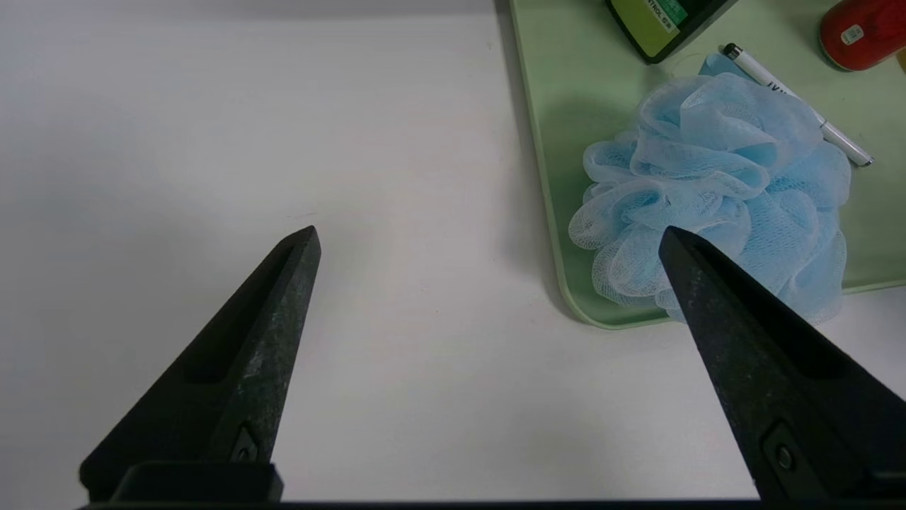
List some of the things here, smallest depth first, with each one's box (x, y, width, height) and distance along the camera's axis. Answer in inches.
blue mesh bath sponge: [568, 72, 283, 251], 7.9 in
green tray: [512, 0, 394, 329], 12.5 in
white marker pen: [722, 43, 151, 123], 13.2 in

